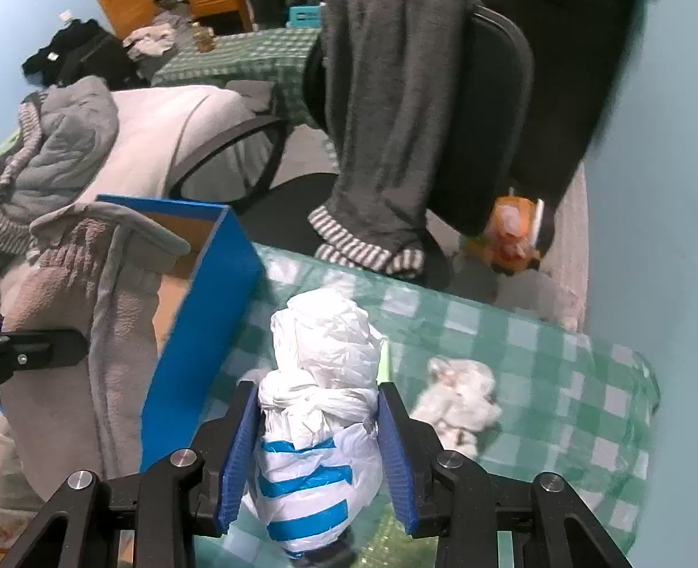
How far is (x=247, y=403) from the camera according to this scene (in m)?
0.098

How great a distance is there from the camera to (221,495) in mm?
63

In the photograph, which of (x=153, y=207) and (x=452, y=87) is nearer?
(x=153, y=207)

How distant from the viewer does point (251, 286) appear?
395 millimetres

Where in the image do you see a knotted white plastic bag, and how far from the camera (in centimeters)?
(322,391), 10.0 centimeters

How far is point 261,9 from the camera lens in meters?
1.622

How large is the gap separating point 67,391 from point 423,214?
57.8 cm

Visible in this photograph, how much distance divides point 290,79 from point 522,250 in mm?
1222

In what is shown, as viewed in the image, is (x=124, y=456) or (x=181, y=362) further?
(x=181, y=362)

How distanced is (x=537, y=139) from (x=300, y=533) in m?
1.077

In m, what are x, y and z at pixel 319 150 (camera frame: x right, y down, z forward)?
(-0.124, -0.613, 1.536)

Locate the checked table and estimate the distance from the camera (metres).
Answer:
[558,380], 0.317 metres

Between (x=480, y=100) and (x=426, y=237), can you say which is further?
(x=426, y=237)

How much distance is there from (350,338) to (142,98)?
162.9 centimetres

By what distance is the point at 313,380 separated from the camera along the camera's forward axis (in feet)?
0.335

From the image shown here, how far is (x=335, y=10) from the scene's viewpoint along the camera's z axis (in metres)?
0.469

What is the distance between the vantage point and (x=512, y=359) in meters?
0.335

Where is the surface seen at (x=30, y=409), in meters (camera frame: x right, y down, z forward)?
(-0.157, 0.061, 0.113)

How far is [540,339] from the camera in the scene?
341 mm
